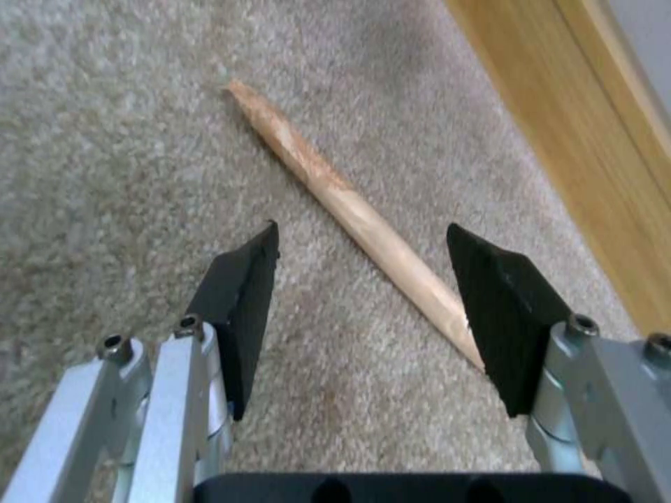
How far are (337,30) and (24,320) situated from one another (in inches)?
7.69

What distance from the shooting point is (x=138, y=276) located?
110mm

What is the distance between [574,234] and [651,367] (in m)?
0.369

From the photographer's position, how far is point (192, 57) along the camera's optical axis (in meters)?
0.147

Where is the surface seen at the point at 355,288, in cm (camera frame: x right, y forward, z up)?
(0.9, 16.1, -1.3)

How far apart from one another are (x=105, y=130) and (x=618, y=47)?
47.6 cm

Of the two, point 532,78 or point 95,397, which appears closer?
point 95,397

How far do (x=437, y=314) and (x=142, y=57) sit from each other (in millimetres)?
160

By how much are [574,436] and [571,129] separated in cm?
36.2

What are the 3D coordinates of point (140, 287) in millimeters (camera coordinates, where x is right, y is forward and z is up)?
(-63, 109, -9)

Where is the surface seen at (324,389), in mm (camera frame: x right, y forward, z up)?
(-5, 134, -41)

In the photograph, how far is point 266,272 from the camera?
0.357 ft

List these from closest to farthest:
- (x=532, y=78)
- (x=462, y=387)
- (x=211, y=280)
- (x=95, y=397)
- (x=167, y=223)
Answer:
1. (x=95, y=397)
2. (x=211, y=280)
3. (x=167, y=223)
4. (x=462, y=387)
5. (x=532, y=78)

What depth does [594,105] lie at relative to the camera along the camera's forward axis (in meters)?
0.337

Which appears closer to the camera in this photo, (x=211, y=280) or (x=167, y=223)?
(x=211, y=280)

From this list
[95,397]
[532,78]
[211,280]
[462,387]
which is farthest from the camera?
[532,78]

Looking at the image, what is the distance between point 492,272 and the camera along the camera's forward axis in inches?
3.91

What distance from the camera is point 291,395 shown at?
126 mm

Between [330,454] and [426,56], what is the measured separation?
0.255 meters

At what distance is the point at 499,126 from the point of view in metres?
0.339

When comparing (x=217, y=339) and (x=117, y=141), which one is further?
(x=117, y=141)

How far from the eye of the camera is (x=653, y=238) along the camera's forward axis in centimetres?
35.9

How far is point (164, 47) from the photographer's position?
0.461ft
